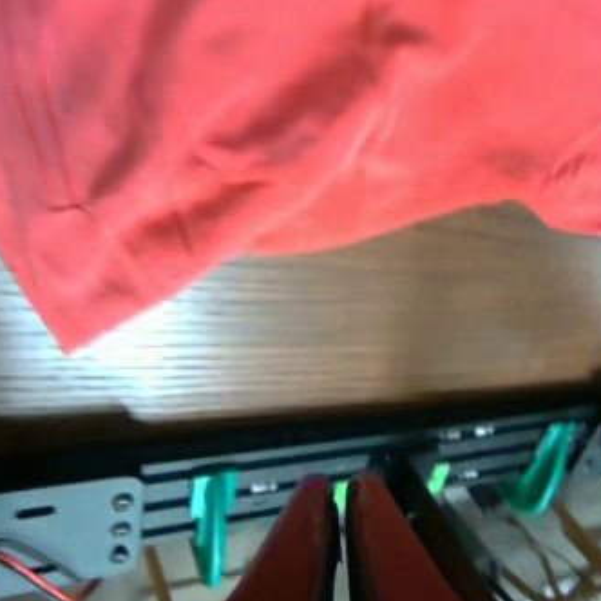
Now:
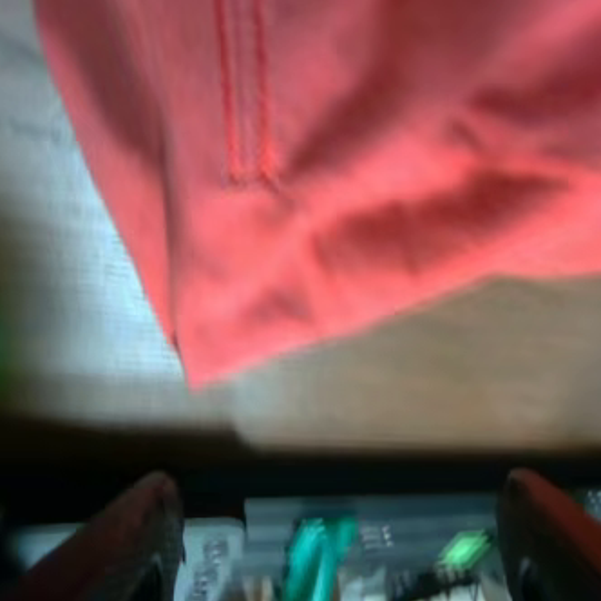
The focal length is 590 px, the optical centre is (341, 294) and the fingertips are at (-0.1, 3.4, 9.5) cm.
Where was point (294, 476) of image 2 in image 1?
[179, 443]
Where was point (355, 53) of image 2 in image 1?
[117, 125]
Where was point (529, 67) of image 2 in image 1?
[235, 118]
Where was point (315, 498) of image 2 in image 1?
[199, 459]
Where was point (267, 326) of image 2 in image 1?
[107, 302]
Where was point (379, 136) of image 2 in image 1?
[140, 171]
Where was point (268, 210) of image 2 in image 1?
[83, 223]
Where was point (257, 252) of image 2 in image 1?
[86, 251]
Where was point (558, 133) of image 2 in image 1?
[259, 153]
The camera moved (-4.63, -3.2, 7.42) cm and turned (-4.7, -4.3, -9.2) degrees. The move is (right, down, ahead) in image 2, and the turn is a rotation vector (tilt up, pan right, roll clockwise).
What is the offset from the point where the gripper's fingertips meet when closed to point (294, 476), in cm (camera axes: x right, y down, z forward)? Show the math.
In image 1: (179, 443)
Lens distortion: small
Corrected for the turn = (179, 443) rotated by (4.7, 4.3, 9.2) degrees = (211, 367)
Shift in y = 367 - 476 = -109 px
Pixels from centre = 367 - 294 = 73 px
Depth = (focal length * move down - pixels from centre * move ahead) / shift = (590 * (-3.2) - 73 * 7.42) / (-109) = (-1888 - 541.66) / (-109) = -2429.66 / (-109) = 22.3 cm
Right of the camera = (x - centre x) * depth / focal length = (294 - 341) * 22.3 / 590 = -1.8 cm
Down from the camera = (y - centre y) * depth / focal length = (476 - 294) * 22.3 / 590 = 6.9 cm
Offset = (right, down, depth) - fingertips = (-1.8, 6.9, 22.3) - (-0.1, 3.4, 9.5) = (-1.7, 3.5, 12.8) cm
If I closed now, would that point be between the fingertips? no
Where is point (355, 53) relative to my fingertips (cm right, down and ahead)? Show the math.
In image 1: (117, 125)
Lens distortion: small
Corrected for the turn = (117, 125) rotated by (4.7, 4.3, 9.2) degrees = (194, 45)
Shift in x = 194 - 355 = -161 px
Pixels from centre = 194 - 341 = -147 px
Depth = (focal length * move right - pixels from centre * move ahead) / shift = (590 * (-4.63) - (-147) * 7.42) / (-161) = (-2731.7 - (-1090.74)) / (-161) = -1640.96 / (-161) = 10.2 cm
Right of the camera = (x - centre x) * depth / focal length = (355 - 341) * 10.2 / 590 = 0.2 cm
Down from the camera = (y - centre y) * depth / focal length = (53 - 294) * 10.2 / 590 = -4.2 cm
Offset = (right, down, depth) - fingertips = (0.2, -4.2, 10.2) - (-0.1, 3.4, 9.5) = (0.3, -7.6, 0.7) cm
If I closed now, would that point be between the fingertips? no
